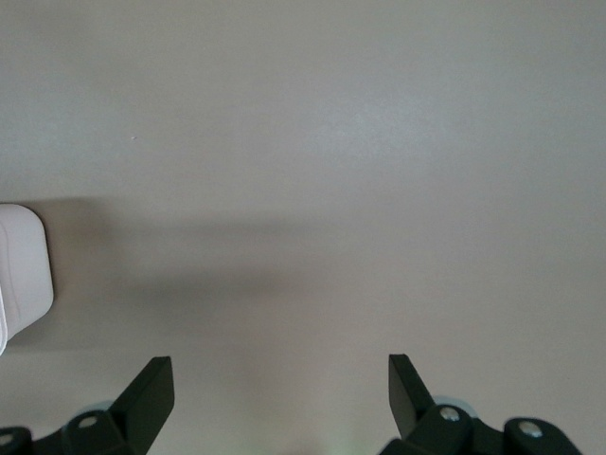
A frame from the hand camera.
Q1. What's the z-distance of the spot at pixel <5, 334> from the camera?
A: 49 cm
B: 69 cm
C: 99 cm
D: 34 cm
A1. A

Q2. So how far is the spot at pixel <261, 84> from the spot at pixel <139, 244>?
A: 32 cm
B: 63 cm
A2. A

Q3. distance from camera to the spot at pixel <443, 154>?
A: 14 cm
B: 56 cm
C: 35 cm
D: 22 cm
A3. B

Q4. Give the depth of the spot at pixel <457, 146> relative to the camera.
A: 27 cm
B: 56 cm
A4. B

